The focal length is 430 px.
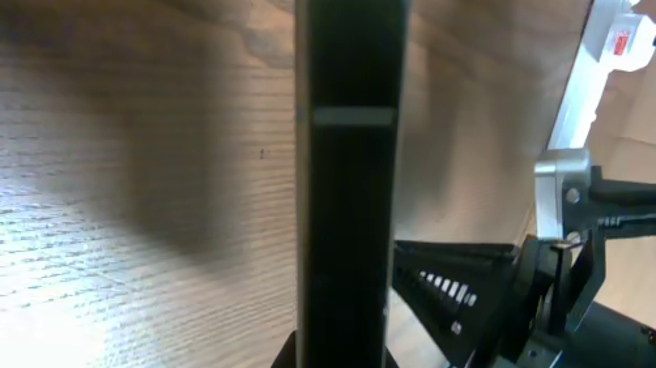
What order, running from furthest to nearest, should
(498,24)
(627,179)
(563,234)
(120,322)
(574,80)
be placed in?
1. (627,179)
2. (574,80)
3. (498,24)
4. (563,234)
5. (120,322)

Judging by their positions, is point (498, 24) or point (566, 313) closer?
point (566, 313)

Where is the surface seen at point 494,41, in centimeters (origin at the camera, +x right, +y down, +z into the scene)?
(11.8, -10.1, 30.0)

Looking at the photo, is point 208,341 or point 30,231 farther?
point 208,341

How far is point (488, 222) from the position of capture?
41.3 cm

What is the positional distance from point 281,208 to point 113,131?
8.5 centimetres

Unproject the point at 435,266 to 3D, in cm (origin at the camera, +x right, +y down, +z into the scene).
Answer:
(5.9, 4.5, 22.7)

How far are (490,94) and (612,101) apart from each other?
16.74 inches

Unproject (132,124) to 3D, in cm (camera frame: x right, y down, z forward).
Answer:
(-6.3, -1.9, 14.0)

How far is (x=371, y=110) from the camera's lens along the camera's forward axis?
5.0 cm

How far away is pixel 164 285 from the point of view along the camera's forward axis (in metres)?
0.167

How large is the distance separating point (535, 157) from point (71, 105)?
0.440 m

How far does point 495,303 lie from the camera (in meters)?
0.204

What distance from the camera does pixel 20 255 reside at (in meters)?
0.128

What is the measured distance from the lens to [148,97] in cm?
14.0

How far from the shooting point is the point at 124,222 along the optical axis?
14.8cm

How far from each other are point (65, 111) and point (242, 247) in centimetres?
9.1

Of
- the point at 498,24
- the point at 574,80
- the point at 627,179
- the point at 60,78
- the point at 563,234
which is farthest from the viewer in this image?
the point at 627,179

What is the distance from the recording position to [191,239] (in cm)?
17.0

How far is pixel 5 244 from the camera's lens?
12.4 cm

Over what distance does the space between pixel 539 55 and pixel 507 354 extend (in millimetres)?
278

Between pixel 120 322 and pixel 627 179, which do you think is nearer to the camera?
pixel 120 322

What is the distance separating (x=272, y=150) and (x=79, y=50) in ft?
0.269
